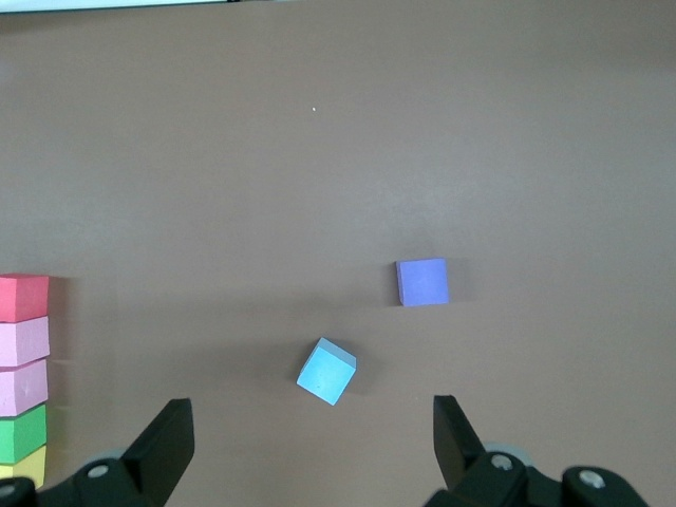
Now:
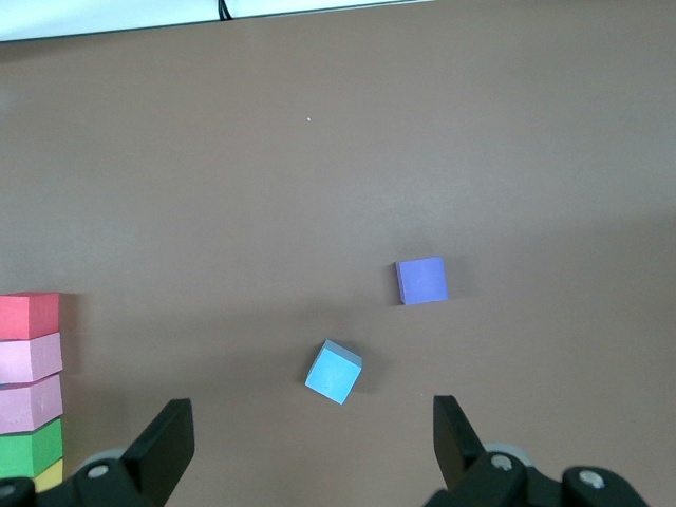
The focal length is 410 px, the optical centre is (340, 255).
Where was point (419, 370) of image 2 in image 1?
[415, 373]
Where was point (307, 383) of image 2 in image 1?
[299, 382]
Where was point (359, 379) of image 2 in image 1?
[353, 380]
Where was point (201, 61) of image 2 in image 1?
[205, 44]
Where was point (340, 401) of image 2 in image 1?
[332, 402]
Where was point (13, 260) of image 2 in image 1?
[3, 240]
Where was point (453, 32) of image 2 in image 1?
[468, 25]
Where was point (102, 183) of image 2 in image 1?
[98, 165]
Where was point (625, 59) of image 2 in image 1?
[647, 62]
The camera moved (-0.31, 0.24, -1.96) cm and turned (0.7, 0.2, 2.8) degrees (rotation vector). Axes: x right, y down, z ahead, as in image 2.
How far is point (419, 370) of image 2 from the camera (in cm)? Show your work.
Match in image 1: (415, 373)
Lens distortion: small
Without the rotation = (415, 373) rotated by (-0.7, -0.2, -2.8) degrees = (420, 375)
Disparity in y = 375 - 370 = 5 px, too small to triangulate
Depth: about 62.1 cm
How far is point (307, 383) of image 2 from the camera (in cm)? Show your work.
Match in image 1: (299, 382)
Lens distortion: small
Without the rotation = (299, 382) rotated by (-0.7, -0.2, -2.8) degrees = (304, 389)
Disparity in y = 389 - 383 = 6 px, too small to triangulate
Depth: about 56.9 cm
